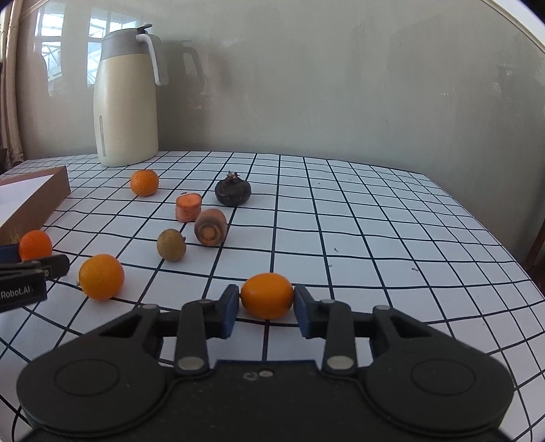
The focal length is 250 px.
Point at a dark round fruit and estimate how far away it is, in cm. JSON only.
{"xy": [233, 190], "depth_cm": 29.0}
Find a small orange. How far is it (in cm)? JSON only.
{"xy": [144, 181], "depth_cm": 29.8}
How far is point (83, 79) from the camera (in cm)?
44.0
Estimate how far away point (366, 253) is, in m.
0.23
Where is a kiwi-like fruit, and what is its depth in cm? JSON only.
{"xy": [171, 243], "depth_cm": 19.4}
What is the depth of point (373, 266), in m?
0.22
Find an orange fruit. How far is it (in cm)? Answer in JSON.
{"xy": [267, 293], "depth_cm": 13.4}
